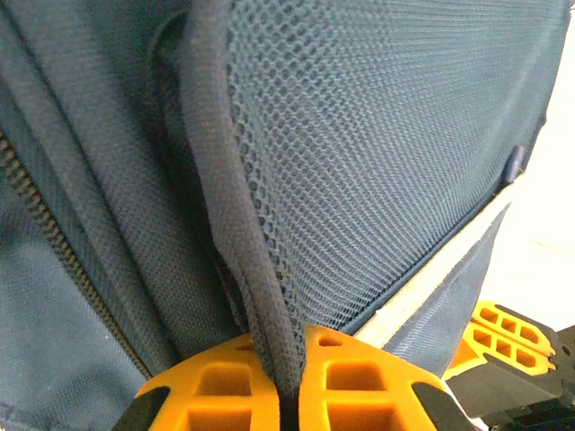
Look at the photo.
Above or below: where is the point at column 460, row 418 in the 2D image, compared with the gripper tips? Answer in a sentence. The point at column 460, row 418 appears below the gripper tips in the 2D image.
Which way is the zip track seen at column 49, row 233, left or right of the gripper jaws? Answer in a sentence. To line up with the zip track seen at column 49, row 233, the gripper must shift left.
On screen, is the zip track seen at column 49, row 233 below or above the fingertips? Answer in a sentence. The zip track seen at column 49, row 233 appears above the fingertips in the 2D image.
